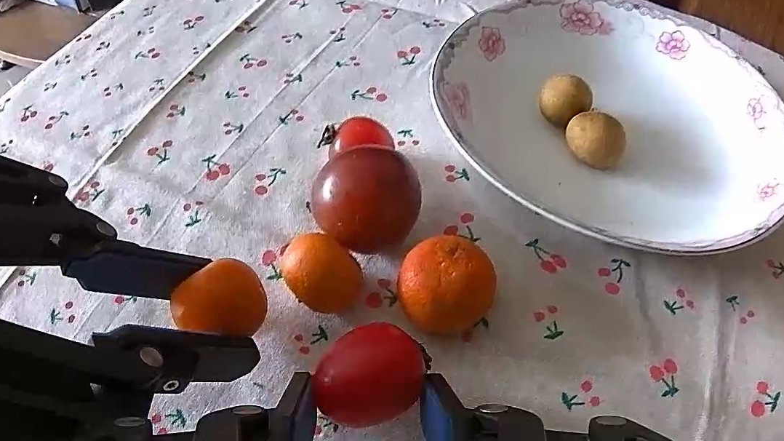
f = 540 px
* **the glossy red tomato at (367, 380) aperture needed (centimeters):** 2.6
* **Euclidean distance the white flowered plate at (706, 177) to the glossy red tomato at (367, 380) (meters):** 0.192
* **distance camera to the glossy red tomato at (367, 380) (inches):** 5.4
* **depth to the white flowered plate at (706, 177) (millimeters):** 219
